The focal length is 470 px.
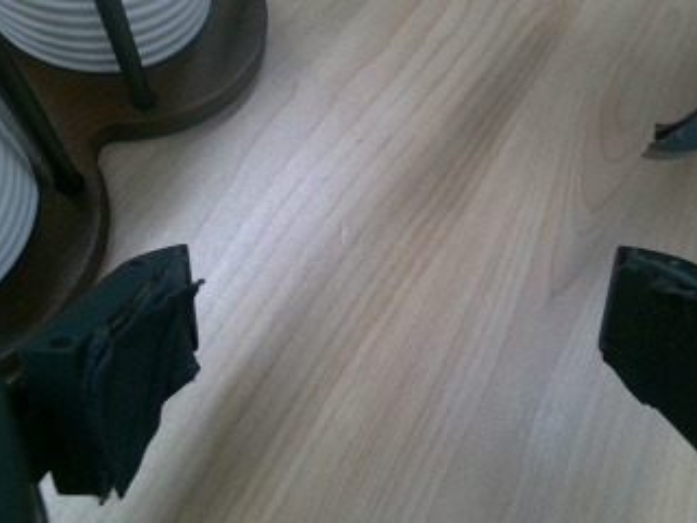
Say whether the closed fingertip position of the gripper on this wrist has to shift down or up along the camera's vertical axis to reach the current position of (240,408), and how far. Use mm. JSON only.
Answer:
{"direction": "down", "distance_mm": 37}

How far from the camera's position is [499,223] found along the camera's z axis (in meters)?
0.186

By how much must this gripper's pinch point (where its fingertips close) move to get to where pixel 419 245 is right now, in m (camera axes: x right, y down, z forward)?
(0.016, -0.014, 0.062)

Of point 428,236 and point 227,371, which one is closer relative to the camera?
point 227,371

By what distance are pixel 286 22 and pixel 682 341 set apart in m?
0.187

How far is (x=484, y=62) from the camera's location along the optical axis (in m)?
0.215

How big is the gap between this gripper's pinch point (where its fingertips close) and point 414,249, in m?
0.064

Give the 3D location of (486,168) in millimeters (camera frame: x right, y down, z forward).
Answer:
(57, -38, 195)

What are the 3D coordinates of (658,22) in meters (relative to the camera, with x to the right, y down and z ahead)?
(0.168, -0.129, 0.253)

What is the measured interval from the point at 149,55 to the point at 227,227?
6.4 centimetres

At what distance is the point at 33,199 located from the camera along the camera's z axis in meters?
0.139

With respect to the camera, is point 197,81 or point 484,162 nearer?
point 197,81

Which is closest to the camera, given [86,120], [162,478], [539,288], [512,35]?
[162,478]

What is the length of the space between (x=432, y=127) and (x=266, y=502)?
0.495ft

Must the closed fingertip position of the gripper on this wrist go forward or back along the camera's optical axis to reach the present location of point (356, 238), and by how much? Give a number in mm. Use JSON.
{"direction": "forward", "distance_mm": 58}

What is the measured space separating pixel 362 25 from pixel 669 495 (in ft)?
0.716

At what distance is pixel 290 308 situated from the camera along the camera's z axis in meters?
0.158

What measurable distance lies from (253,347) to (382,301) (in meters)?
0.046

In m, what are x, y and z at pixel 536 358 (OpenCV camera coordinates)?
(0.068, 0.035, 0.169)

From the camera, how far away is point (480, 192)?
0.190 meters

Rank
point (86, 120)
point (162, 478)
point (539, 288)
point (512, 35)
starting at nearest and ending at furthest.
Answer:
point (162, 478), point (86, 120), point (539, 288), point (512, 35)

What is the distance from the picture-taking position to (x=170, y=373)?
0.285 ft

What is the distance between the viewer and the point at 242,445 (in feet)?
0.459

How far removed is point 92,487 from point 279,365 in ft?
0.279

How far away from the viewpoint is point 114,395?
0.069 m

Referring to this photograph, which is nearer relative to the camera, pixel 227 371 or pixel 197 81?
pixel 227 371

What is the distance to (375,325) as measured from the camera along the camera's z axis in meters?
0.161
